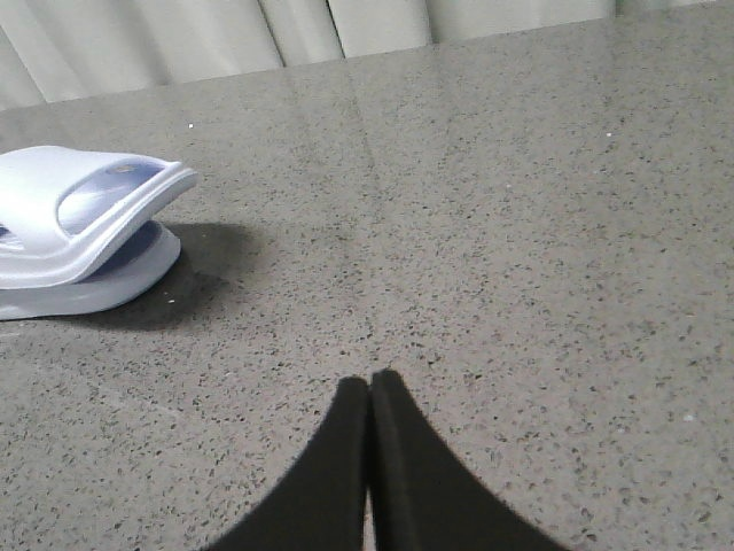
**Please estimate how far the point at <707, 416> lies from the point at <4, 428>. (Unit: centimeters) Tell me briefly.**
roughly 32.7 cm

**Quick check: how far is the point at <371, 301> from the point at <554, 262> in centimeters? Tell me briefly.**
About 9.5 cm.

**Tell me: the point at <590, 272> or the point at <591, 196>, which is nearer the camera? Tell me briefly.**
Should be the point at <590, 272>.

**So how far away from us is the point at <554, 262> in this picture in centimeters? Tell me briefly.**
28.3 cm or so.

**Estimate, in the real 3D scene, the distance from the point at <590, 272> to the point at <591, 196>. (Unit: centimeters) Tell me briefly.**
My estimate is 6.2 cm.

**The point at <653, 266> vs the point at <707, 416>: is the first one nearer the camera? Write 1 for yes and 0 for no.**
0

